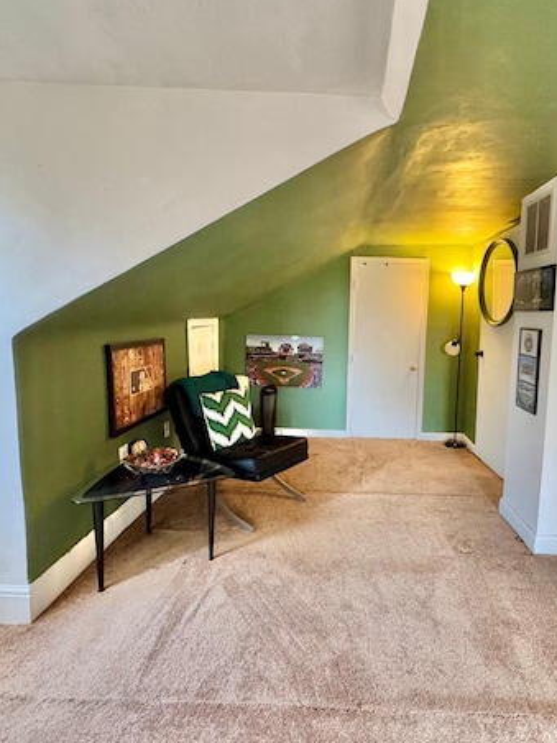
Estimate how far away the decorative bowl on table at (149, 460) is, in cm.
220.3
